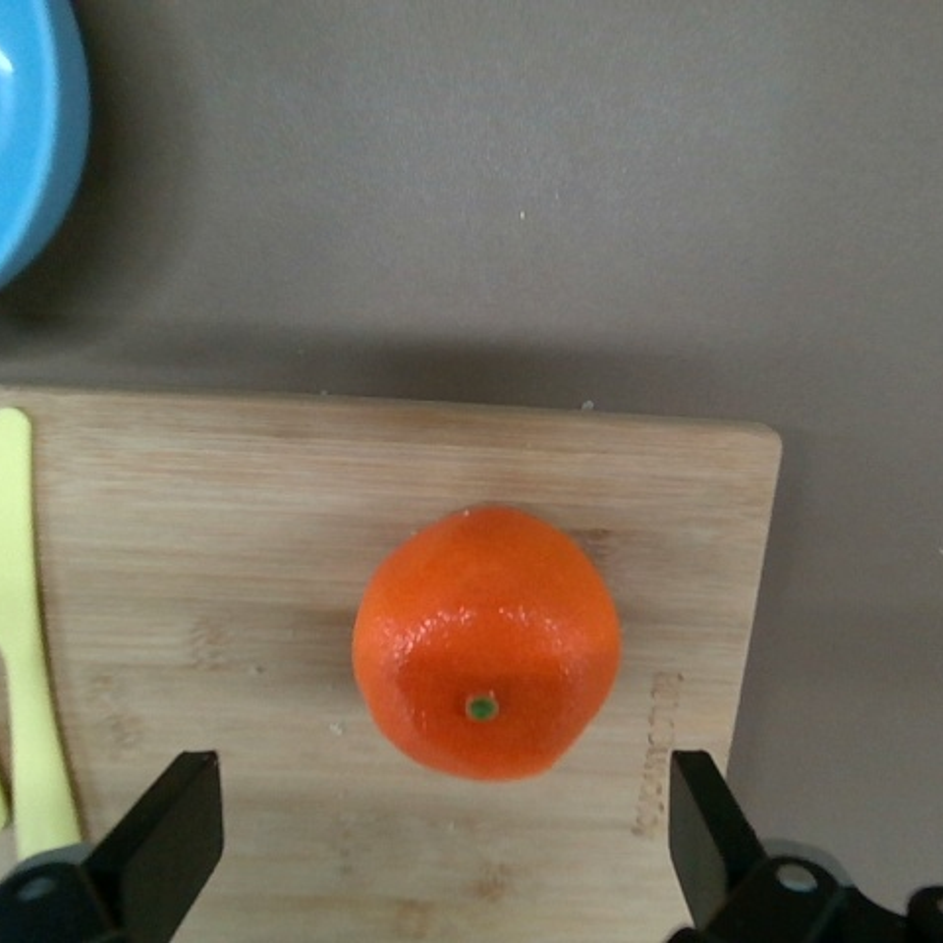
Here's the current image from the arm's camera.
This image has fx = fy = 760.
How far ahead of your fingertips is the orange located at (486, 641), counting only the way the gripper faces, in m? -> 0.028 m
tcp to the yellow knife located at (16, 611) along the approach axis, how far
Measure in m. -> 0.075 m
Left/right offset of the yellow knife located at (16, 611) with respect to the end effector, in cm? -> 14.1 cm to the left
